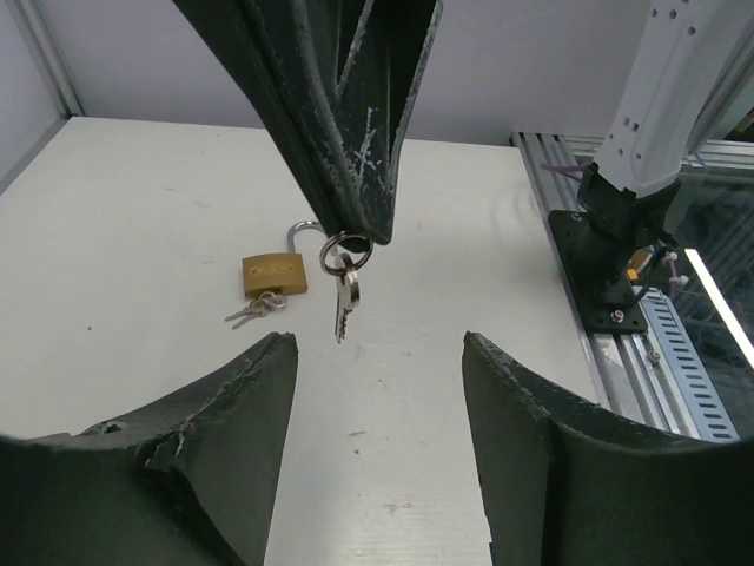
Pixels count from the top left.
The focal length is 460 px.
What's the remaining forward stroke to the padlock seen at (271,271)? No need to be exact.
0.25 metres
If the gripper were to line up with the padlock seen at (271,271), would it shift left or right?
left
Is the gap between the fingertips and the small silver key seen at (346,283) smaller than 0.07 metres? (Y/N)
Y
